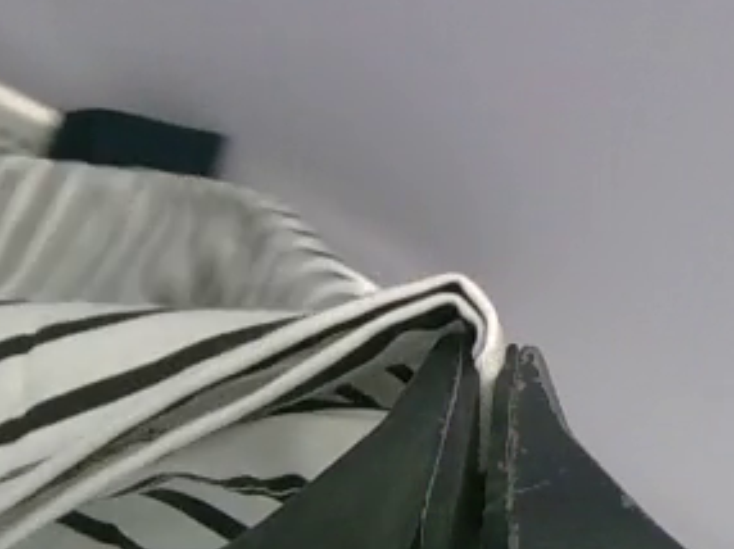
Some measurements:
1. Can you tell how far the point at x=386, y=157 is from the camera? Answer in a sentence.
The point at x=386, y=157 appears at a camera distance of 44.0cm.
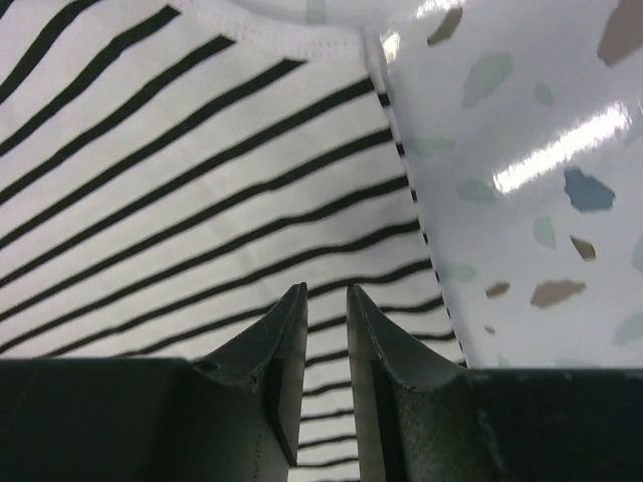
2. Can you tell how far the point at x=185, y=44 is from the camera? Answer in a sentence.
The point at x=185, y=44 appears at a camera distance of 15.6cm.
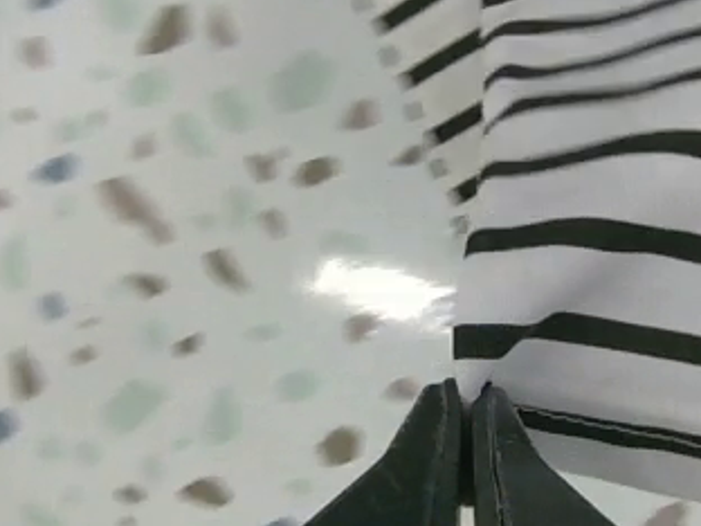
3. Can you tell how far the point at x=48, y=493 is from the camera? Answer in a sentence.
The point at x=48, y=493 appears at a camera distance of 35.0cm.
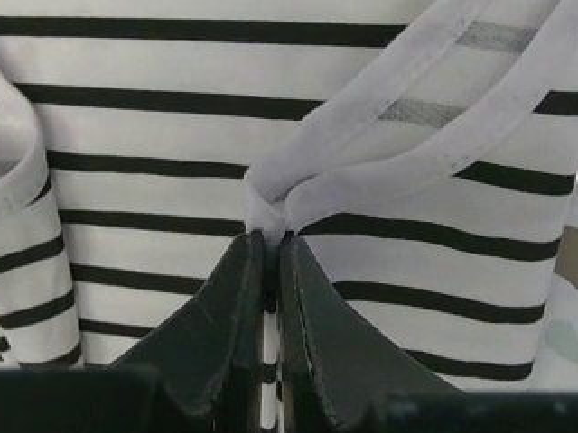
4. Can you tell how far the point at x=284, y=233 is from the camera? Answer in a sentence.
The point at x=284, y=233 appears at a camera distance of 16.5cm.
